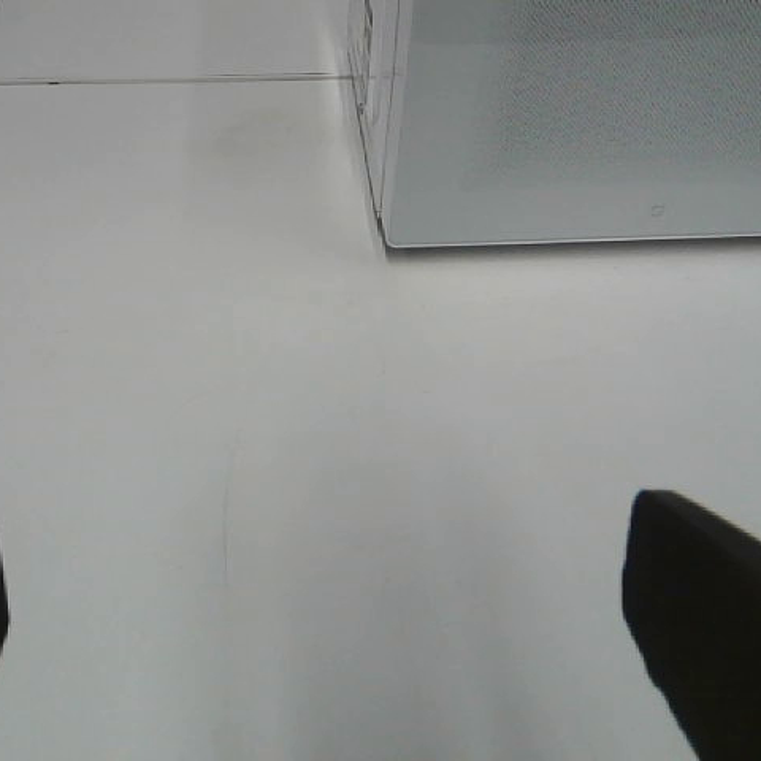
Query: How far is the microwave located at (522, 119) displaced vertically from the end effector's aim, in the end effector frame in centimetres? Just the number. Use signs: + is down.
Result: -3.3
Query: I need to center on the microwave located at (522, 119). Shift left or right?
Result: right
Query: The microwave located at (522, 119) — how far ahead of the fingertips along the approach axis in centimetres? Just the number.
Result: 37.5
